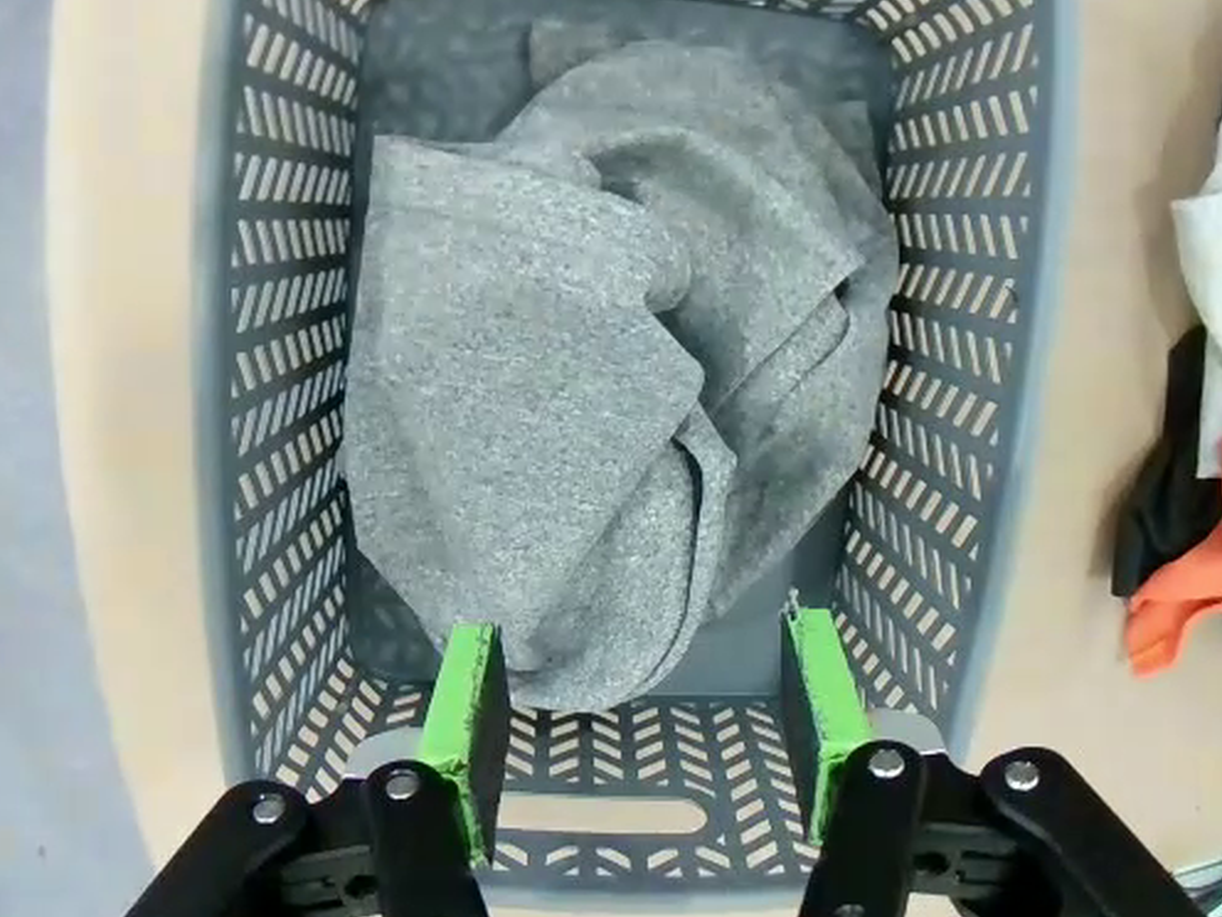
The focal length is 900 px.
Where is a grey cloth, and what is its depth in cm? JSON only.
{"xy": [619, 348], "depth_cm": 23.8}
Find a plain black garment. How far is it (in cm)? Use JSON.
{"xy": [1171, 509], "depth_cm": 33.9}
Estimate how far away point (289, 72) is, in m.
0.242
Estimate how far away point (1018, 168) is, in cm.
22.4
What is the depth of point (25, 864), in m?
1.375
